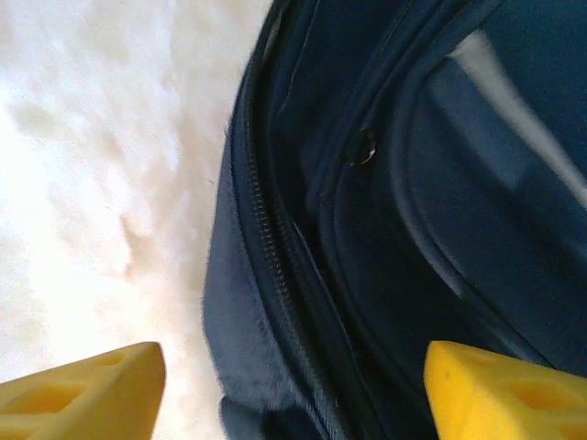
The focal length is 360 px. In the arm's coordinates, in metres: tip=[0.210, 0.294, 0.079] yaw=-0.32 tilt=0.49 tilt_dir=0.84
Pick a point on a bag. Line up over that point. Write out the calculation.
Bag: at (402, 205)
Going straight down, the gripper lands at: (262, 303)
Error right in the picture ~ 0.060 m
Error up in the picture ~ 0.043 m
Picture right, in the arm's axes = (cos(yaw), sin(yaw)) = (cos(-0.32), sin(-0.32)) = (0.949, -0.315)
Picture up, in the arm's axes = (-sin(yaw), cos(yaw)) = (0.315, 0.949)
Move = error right * picture right + error up * picture up = 0.060 * (0.949, -0.315) + 0.043 * (0.315, 0.949) = (0.070, 0.022) m
New position = tip + move = (0.210, 0.294) + (0.070, 0.022) = (0.280, 0.316) m
Distance to move = sqrt(0.070**2 + 0.022**2) = 0.073 m
Lined up already (within 0.02 m)? 0.073 >= 0.02, so no
